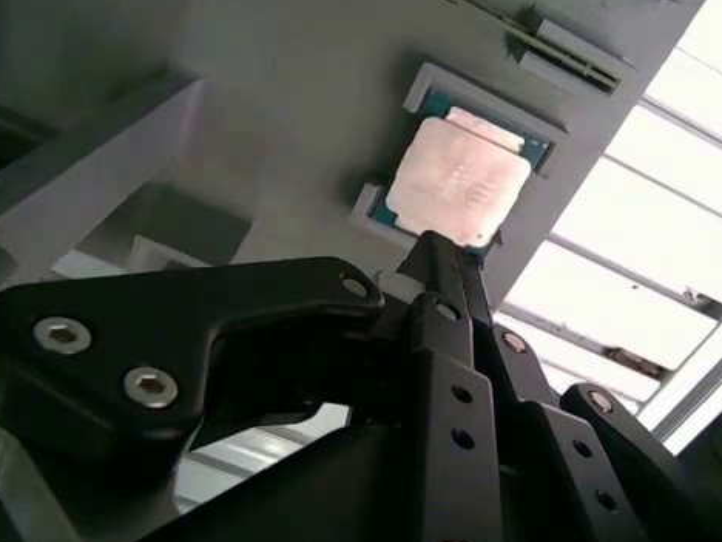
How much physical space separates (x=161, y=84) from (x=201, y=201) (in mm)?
49

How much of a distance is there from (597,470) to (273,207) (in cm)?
18.3

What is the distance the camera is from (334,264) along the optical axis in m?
0.12

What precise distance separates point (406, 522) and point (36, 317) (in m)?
0.05

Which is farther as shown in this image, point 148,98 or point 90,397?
point 148,98

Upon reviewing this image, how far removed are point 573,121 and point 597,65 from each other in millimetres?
31

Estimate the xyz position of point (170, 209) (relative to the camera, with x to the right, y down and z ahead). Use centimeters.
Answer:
(-7.4, -2.4, 24.4)

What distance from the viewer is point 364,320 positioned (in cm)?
10.9

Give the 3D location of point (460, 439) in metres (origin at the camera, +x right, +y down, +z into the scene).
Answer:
(0.014, 0.023, 0.083)

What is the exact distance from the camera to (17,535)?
7.8 cm

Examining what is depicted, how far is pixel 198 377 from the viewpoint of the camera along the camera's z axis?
0.251ft

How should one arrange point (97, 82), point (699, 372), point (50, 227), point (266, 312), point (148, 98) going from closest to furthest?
point (266, 312), point (50, 227), point (148, 98), point (97, 82), point (699, 372)

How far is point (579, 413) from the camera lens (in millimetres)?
111

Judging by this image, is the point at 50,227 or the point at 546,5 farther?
the point at 546,5

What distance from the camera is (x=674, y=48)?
20.3 centimetres

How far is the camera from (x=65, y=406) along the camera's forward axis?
6.7 cm

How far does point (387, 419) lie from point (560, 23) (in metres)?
0.16

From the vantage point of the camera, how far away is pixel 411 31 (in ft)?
0.69

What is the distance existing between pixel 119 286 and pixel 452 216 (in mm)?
157

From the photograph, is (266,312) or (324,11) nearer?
(266,312)

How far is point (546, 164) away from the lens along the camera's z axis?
214 mm

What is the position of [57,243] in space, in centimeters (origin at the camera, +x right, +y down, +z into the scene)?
(-7.4, -0.7, 15.4)

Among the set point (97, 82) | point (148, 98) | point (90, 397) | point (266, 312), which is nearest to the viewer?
point (90, 397)
